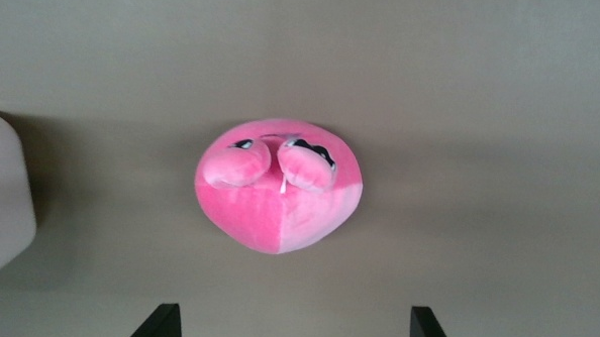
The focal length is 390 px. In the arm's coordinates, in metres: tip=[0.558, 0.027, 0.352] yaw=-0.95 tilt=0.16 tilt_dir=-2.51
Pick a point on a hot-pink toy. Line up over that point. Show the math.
Hot-pink toy: pixel (279, 185)
Going straight down, the gripper lands at: (310, 188)
Gap right in the image ≈ -0.030 m
Gap up in the image ≈ -0.006 m
Image right, in the arm's axes = (cos(yaw), sin(yaw)) = (cos(-0.95), sin(-0.95)) = (0.582, -0.813)
Image up, in the arm's axes = (-sin(yaw), cos(yaw)) = (0.813, 0.582)
Move = gap right · image right + gap up · image up = -0.030 · (0.582, -0.813) + (-0.006) · (0.813, 0.582) = (-0.022, 0.021) m
New position = tip + move = (0.558, 0.027) + (-0.022, 0.021) = (0.536, 0.048) m
Length of the move = √((-0.022)² + 0.021²) = 0.030 m
Lined up before the move (within 0.02 m)? 0.030 ≥ 0.02, so no
